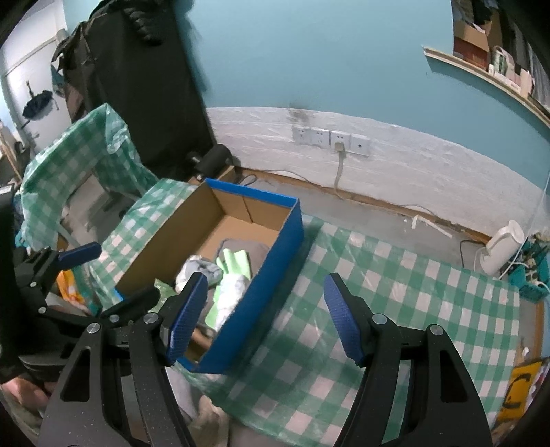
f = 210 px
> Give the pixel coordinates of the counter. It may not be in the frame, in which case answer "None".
(395, 285)
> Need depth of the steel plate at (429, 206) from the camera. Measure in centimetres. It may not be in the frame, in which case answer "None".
None
